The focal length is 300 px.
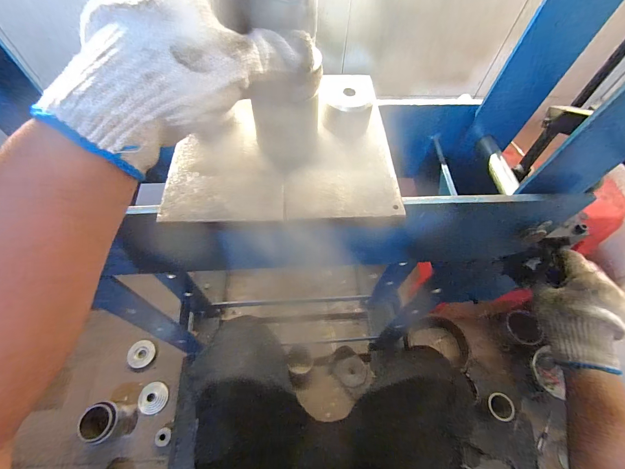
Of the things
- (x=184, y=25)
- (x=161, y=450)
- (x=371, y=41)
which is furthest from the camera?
(x=161, y=450)

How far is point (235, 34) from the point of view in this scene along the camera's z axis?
156mm

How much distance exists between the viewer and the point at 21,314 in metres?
0.152

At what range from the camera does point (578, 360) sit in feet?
1.129

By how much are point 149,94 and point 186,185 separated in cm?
11.9

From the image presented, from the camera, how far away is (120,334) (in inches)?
35.93

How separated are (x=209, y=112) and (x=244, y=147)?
120mm

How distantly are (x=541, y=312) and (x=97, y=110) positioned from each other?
0.497 m

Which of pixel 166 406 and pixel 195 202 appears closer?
pixel 195 202

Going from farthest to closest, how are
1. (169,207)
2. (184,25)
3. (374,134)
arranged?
(374,134) → (169,207) → (184,25)

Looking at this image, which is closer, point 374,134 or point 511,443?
point 374,134

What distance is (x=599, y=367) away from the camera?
1.085 ft

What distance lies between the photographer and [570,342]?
35.1 cm

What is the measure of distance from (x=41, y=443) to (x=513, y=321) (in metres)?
1.265

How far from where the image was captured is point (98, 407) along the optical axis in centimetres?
69.1

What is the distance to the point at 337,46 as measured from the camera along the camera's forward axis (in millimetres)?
619

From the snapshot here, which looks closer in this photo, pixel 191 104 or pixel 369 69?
pixel 191 104

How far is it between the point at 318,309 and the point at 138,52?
89.3cm

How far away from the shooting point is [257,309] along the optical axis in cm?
94.5

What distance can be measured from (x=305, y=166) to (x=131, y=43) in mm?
155

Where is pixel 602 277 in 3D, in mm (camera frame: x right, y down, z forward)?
(341, 51, 350)

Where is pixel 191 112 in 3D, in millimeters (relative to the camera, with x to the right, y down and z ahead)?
(-63, -64, 154)

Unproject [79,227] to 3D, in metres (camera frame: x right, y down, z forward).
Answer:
(-0.124, -0.004, 0.159)
